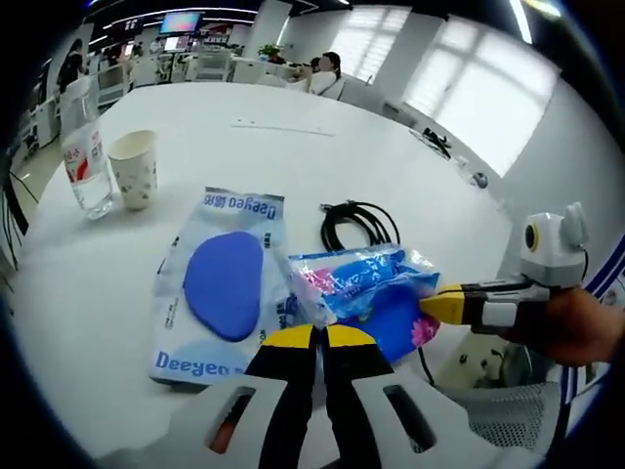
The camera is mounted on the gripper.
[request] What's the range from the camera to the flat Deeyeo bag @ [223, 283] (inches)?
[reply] In camera coordinates, the flat Deeyeo bag @ [223, 283] has a depth of 6.7 inches.
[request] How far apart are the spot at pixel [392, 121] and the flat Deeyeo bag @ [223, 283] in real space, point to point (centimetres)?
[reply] As the crow flies, the spot at pixel [392, 121] to the flat Deeyeo bag @ [223, 283] is 150.6 centimetres.
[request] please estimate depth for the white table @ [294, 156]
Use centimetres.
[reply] The estimated depth of the white table @ [294, 156] from the camera is 38.4 centimetres.
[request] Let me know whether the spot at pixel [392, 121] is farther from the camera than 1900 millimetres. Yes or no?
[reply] no
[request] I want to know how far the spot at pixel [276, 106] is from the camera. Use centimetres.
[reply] The depth of the spot at pixel [276, 106] is 60.0 centimetres.
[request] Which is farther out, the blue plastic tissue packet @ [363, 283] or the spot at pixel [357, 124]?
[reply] Between the blue plastic tissue packet @ [363, 283] and the spot at pixel [357, 124], the more distant from the lens is the spot at pixel [357, 124].
